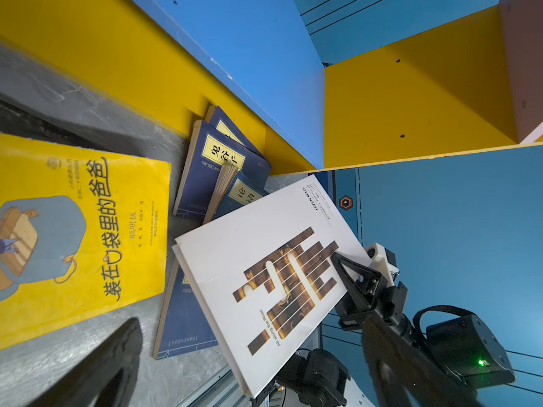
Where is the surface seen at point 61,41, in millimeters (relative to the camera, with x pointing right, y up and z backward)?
(-195, 141, -195)

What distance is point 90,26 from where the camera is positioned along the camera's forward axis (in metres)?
0.216

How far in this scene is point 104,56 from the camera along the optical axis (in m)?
0.226

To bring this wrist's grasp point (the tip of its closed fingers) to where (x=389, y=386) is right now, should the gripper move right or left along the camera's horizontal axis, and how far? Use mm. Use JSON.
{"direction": "right", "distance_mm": 51}

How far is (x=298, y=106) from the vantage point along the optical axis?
341mm

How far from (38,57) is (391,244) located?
2.672ft

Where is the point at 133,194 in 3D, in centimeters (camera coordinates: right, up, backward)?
(-14.3, 0.9, -22.4)

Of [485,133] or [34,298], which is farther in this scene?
[485,133]

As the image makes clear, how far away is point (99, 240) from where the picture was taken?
200mm

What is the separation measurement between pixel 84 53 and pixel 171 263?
240mm

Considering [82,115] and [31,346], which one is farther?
[82,115]

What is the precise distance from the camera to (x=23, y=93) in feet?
0.587

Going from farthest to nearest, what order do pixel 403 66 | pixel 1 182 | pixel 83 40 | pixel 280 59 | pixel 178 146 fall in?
pixel 403 66, pixel 178 146, pixel 280 59, pixel 83 40, pixel 1 182

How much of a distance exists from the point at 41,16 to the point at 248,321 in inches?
13.07

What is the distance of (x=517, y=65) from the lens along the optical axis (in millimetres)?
310

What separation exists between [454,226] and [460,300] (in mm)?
180

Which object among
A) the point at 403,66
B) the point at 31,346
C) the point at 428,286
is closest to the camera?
the point at 31,346

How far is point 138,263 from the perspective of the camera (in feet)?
0.763

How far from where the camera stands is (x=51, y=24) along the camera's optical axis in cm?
18.8

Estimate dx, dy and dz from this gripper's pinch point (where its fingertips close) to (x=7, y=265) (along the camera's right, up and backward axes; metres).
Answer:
(-0.180, 0.008, -0.054)

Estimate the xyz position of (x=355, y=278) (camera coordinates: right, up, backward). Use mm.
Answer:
(122, -104, -351)

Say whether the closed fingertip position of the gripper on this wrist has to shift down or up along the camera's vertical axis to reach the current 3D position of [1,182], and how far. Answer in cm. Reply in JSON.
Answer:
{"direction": "up", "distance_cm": 6.3}

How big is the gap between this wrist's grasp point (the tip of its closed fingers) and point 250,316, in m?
0.171

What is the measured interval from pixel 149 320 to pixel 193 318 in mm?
63

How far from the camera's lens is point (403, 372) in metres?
0.078

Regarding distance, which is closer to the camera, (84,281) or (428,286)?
(84,281)

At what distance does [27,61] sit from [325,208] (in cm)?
39.4
